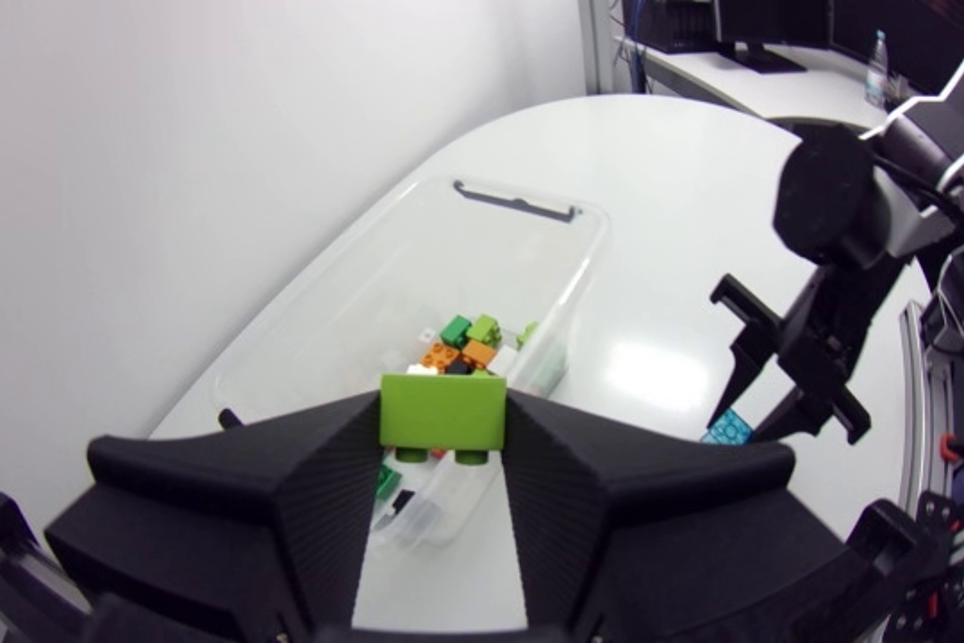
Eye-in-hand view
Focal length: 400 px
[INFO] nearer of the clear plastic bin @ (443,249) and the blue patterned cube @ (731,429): blue patterned cube
